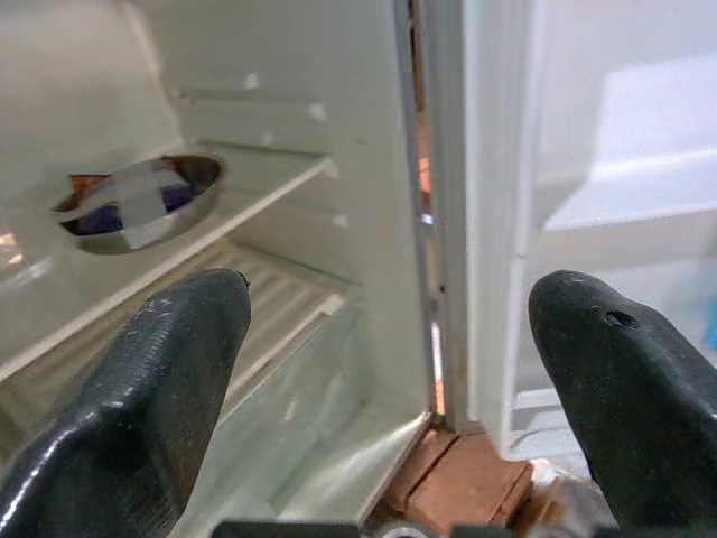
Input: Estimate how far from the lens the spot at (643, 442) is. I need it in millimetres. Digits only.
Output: 67
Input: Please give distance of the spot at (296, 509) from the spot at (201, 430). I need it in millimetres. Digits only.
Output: 608
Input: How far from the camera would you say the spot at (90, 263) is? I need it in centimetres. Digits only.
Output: 35.7
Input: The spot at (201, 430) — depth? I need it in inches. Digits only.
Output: 3.1
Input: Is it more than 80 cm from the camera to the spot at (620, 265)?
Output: no
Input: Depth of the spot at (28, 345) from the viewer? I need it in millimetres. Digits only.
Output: 305
